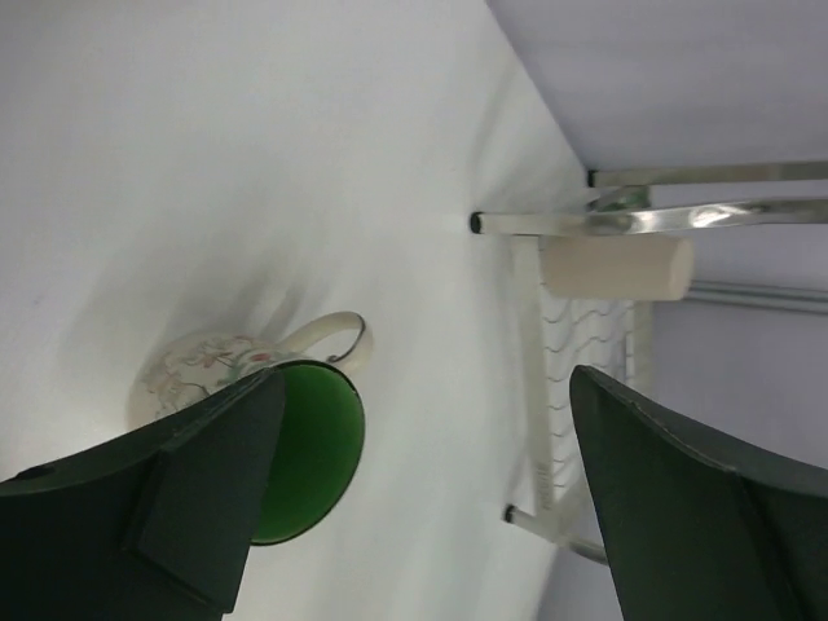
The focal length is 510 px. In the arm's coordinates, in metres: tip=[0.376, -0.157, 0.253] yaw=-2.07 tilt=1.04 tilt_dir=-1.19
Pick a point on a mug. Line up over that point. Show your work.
Mug: pixel (320, 443)
Going straight down, the gripper lands at: (150, 306)
Error right in the picture ≈ 0.073 m
Error up in the picture ≈ -0.091 m
Picture right, in the arm's axes = (cos(yaw), sin(yaw)) = (cos(-2.07), sin(-2.07)) = (-0.479, -0.878)
Picture up, in the arm's axes = (-sin(yaw), cos(yaw)) = (0.878, -0.479)
Move = error right * picture right + error up * picture up = 0.073 * (-0.479, -0.878) + (-0.091) * (0.878, -0.479) = (-0.115, -0.021) m
New position = tip + move = (0.376, -0.157) + (-0.115, -0.021) = (0.261, -0.178) m
Length of the move = sqrt((-0.115)^2 + (-0.021)^2) = 0.117 m
Lined up before the move (within 0.02 m)? 0.117 >= 0.02, so no
